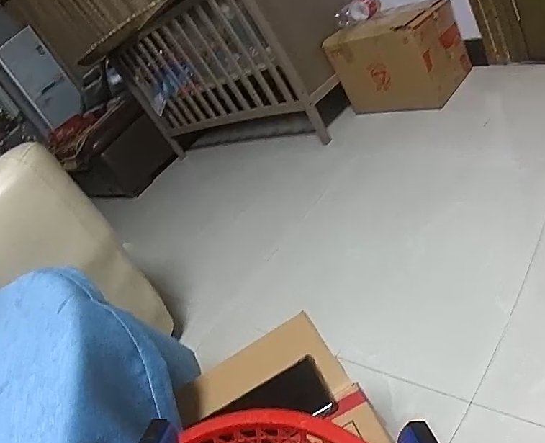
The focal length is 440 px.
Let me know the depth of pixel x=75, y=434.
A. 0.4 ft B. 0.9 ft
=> B
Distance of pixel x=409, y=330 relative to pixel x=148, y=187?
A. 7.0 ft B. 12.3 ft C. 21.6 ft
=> A
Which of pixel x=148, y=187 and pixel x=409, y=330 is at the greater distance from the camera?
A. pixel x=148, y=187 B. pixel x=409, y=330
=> A
